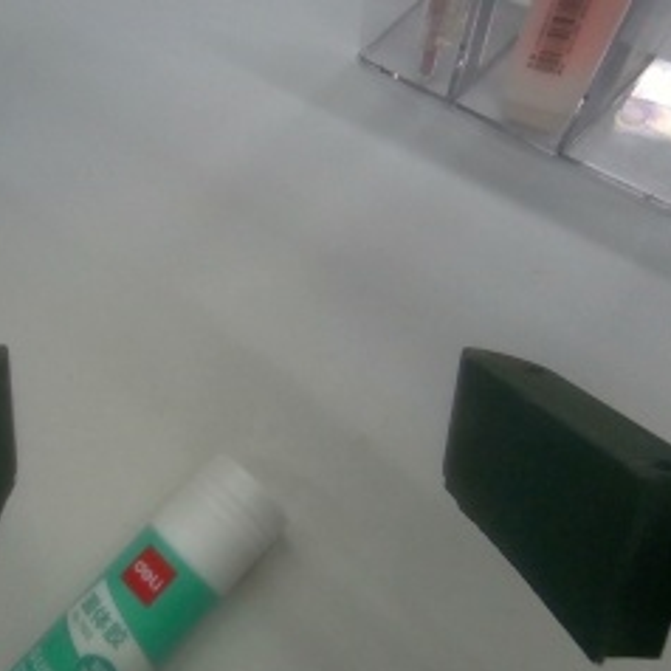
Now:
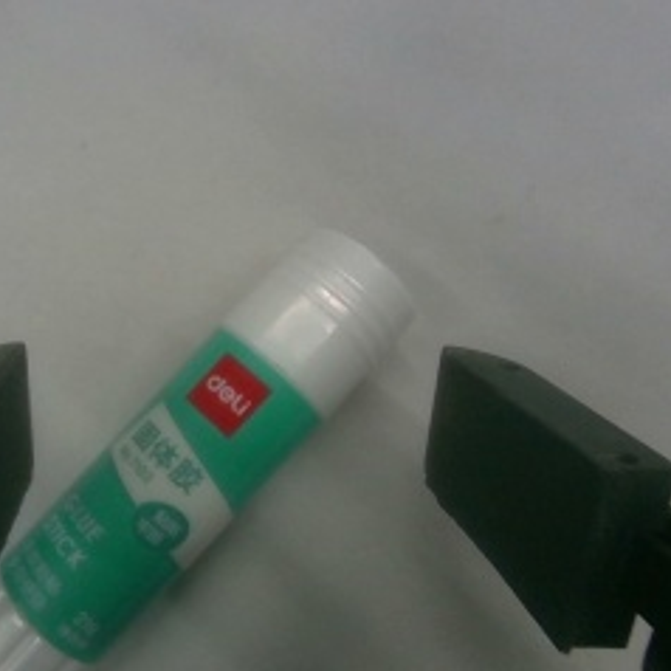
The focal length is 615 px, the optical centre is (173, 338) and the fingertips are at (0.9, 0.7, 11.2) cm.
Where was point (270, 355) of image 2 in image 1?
[179, 548]
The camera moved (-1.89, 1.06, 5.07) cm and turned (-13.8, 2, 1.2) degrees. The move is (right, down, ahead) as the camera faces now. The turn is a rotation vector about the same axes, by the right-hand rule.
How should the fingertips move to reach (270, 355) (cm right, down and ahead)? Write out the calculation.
In image 1: (179, 548)
Lens distortion: small
Without the rotation = (179, 548) rotated by (13.8, -2, -1.2) degrees = (160, 392)
Shift in x = 160 - 270 = -110 px
Pixels from centre = 160 - 173 = -13 px
Depth = (focal length * move right - pixels from centre * move ahead) / shift = (615 * (-1.89) - (-13) * 5.07) / (-110) = (-1162.35 - (-65.91)) / (-110) = -1096.44 / (-110) = 10.0 cm
Right of the camera = (x - centre x) * depth / focal length = (270 - 173) * 10.0 / 615 = 1.6 cm
Down from the camera = (y - centre y) * depth / focal length = (355 - 338) * 10.0 / 615 = 0.3 cm
Offset = (right, down, depth) - fingertips = (1.6, 0.3, 10.0) - (0.9, 0.7, 11.2) = (0.7, -0.4, -1.2) cm
Between the fingers? yes
